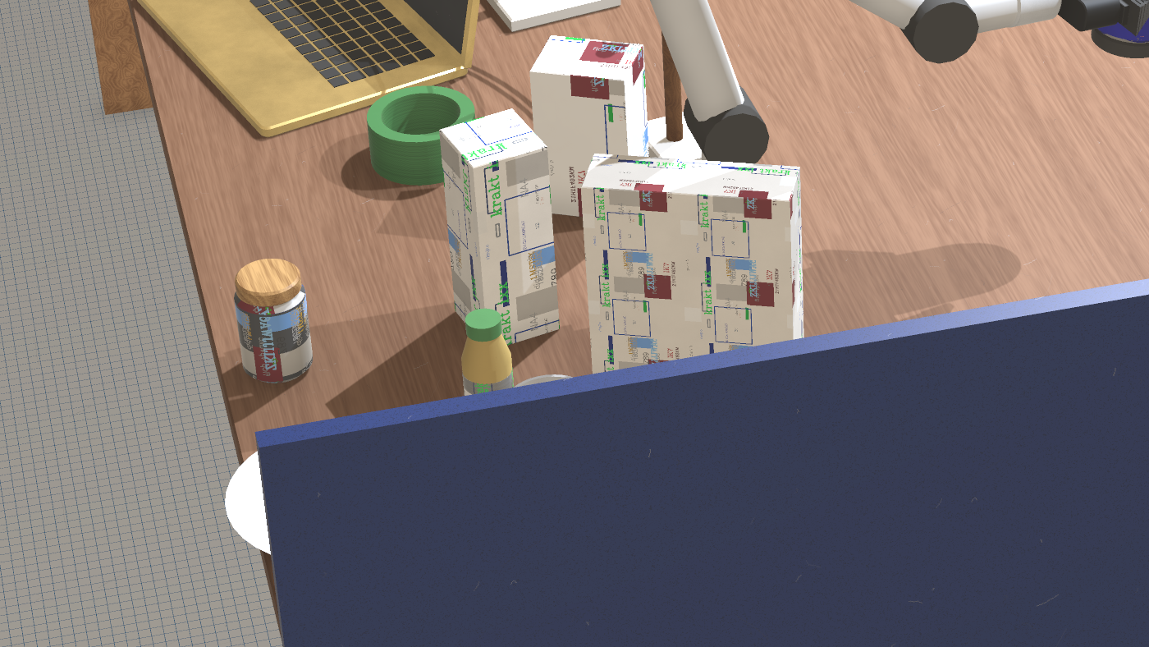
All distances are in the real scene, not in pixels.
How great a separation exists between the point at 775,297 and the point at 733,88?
18.6 centimetres

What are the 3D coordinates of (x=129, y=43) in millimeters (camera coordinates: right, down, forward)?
(-596, -374, 4852)

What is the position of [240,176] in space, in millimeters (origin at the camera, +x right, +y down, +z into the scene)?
(-320, -141, 3462)

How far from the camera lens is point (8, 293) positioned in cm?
455.6

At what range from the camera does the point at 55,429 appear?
4308mm

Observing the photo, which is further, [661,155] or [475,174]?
[661,155]

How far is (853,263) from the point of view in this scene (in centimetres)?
328.2

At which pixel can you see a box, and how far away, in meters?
[501,223], 3.132 meters

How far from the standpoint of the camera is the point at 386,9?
3.69 metres

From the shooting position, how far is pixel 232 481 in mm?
3026

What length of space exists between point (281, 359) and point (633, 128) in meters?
0.41

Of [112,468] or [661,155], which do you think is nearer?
[661,155]

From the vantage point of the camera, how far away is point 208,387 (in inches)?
171.74

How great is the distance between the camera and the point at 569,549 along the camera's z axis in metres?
2.72

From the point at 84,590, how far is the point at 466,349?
115.9 cm

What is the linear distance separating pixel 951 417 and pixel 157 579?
1.54 meters

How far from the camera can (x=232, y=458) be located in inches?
166.98
